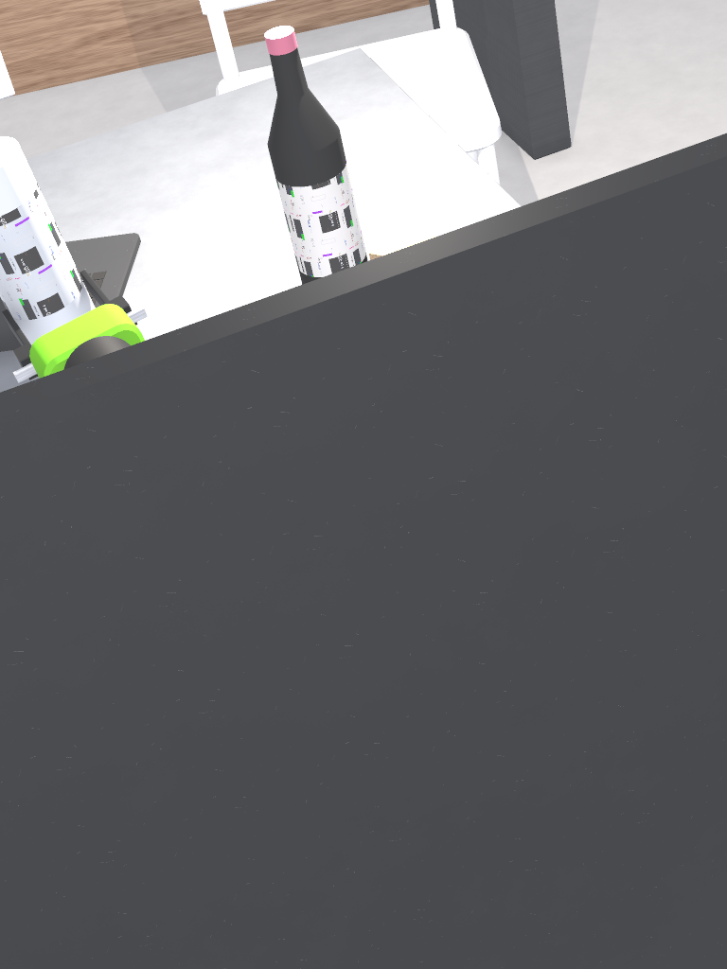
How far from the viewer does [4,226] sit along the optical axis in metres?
1.406

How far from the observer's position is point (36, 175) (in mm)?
2104

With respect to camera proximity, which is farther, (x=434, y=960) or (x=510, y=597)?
(x=434, y=960)

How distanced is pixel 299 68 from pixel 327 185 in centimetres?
12.2

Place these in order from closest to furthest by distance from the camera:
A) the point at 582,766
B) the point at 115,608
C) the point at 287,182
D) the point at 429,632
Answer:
the point at 115,608
the point at 429,632
the point at 582,766
the point at 287,182

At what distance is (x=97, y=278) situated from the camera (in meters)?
1.832

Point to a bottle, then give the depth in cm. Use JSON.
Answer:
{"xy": [34, 253], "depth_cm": 143.0}

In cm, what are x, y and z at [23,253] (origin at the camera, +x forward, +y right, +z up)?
(142.5, -30.7, 20.9)

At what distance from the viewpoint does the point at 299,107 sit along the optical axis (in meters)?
1.583

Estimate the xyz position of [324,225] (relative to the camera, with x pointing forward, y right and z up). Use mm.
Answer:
(1647, -41, 270)

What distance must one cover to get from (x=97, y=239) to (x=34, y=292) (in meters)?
0.472

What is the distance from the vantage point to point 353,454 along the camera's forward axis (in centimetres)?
77.4

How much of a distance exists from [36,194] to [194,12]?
8.712ft

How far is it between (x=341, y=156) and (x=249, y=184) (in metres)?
0.368

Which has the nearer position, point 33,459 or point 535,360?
point 33,459

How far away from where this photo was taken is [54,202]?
203.4 cm

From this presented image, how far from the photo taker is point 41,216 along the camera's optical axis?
1426 mm

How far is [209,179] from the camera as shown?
2.001m
